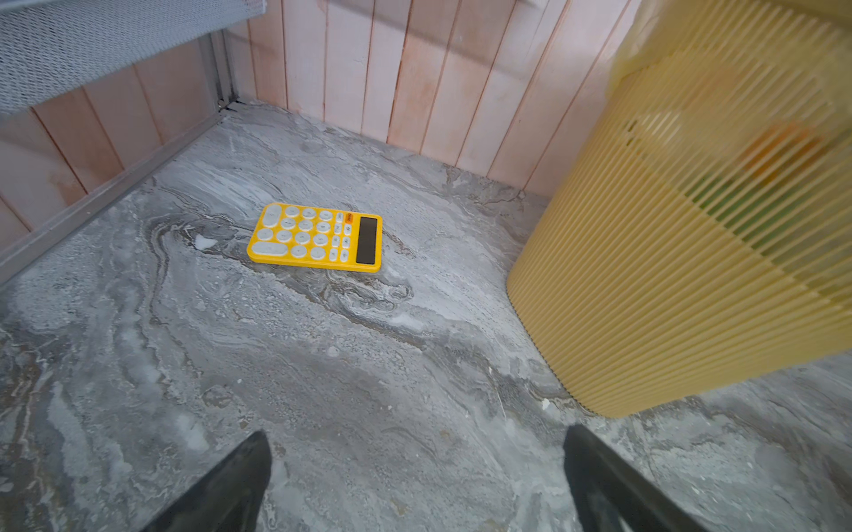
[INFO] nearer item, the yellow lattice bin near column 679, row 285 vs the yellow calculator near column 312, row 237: yellow lattice bin
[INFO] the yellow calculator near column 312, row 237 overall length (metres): 0.14
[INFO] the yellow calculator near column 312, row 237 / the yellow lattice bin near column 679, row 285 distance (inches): 13
